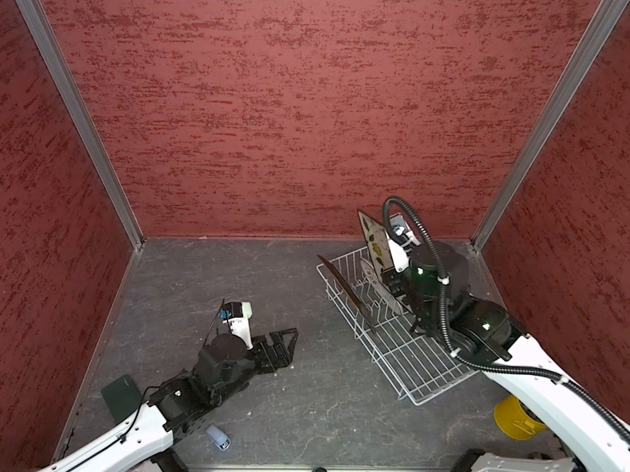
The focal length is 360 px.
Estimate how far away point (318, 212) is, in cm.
119.6
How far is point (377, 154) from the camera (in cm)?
102.5
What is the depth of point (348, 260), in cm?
106.1
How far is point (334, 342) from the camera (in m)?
0.997
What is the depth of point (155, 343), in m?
0.984
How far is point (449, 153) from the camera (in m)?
1.026
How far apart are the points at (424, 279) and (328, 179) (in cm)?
68.3
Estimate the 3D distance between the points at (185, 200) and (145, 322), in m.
0.407
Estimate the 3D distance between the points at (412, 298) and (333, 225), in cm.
73.8
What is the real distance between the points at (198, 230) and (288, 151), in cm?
44.5
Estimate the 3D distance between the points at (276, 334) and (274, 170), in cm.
58.5
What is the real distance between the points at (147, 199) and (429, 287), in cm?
97.9
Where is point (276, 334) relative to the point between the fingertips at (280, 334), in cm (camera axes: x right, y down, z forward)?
-0.3, -1.8, -10.1
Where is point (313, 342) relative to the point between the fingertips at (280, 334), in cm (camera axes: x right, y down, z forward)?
8.3, 6.2, 23.4
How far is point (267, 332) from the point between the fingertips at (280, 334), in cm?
26.8
